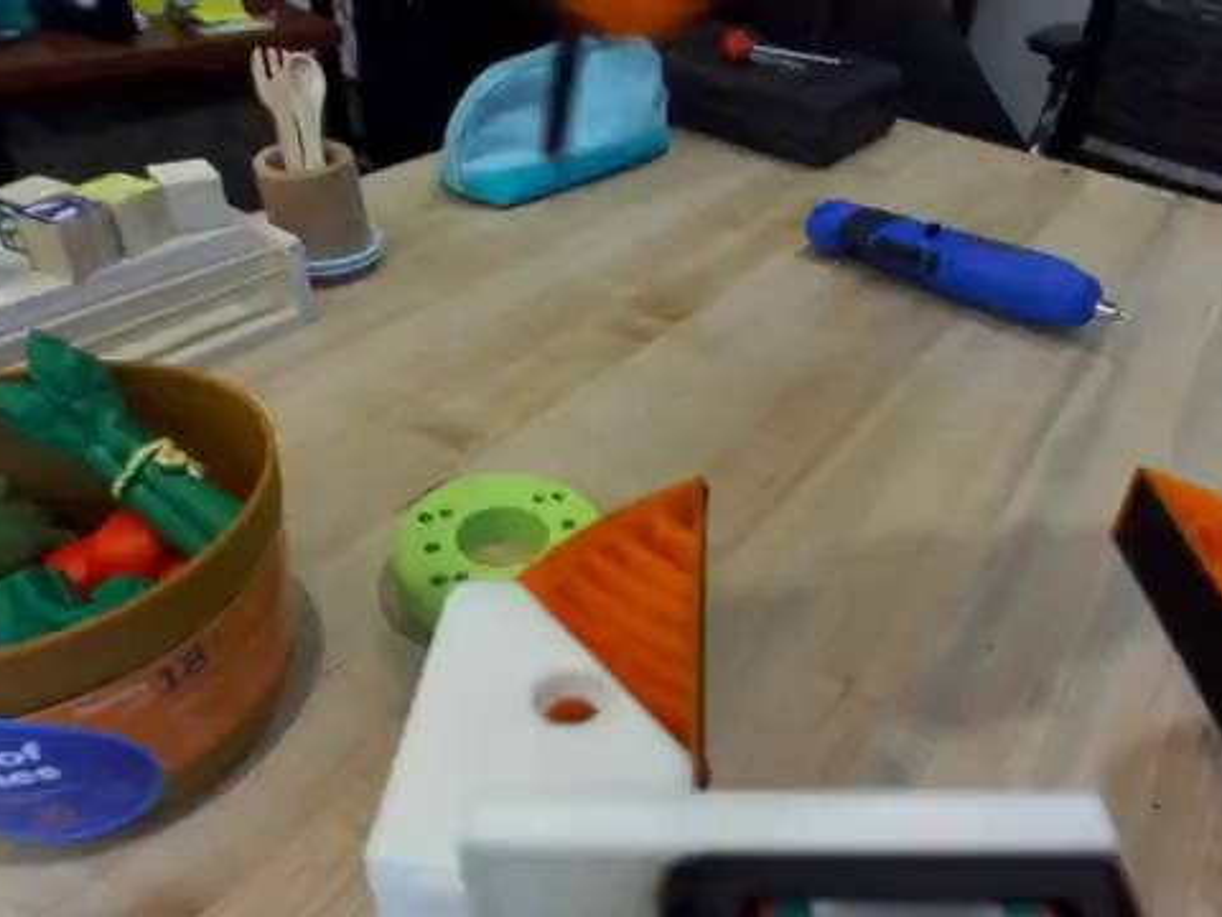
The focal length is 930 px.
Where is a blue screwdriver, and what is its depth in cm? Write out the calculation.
Location: (961, 263)
Endpoints: (805, 227), (1117, 312)
Apparent size = √((1117 - 805)² + (312 - 227)²) = 323 px
Real size ≈ 22.0 cm
Distance from the camera = focal length · real size / apparent size = 930 · 22.0 / 323 = 63.3 cm
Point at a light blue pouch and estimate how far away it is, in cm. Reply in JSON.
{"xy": [612, 113], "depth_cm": 74.5}
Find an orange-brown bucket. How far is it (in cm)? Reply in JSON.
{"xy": [182, 648], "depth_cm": 25.9}
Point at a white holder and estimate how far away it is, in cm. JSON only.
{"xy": [154, 301], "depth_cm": 48.0}
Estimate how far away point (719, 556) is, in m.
0.416
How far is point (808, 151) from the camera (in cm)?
81.1
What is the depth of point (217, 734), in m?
0.291
